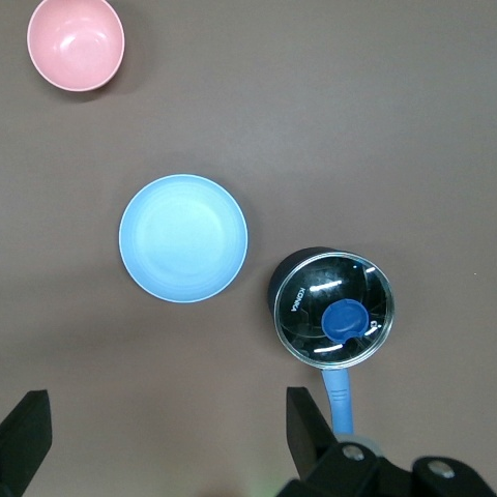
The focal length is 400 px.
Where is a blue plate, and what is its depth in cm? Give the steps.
Location: (182, 238)
Endpoints: (119, 238), (247, 238)
Span in the image = 247 - 119 = 128 px
Actual span ≈ 20.0 cm
Depth = focal length × actual span / span in the image = 400 × 20.0 / 128 = 62.5 cm
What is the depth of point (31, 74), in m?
0.614
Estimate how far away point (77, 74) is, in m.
0.603
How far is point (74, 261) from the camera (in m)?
0.650
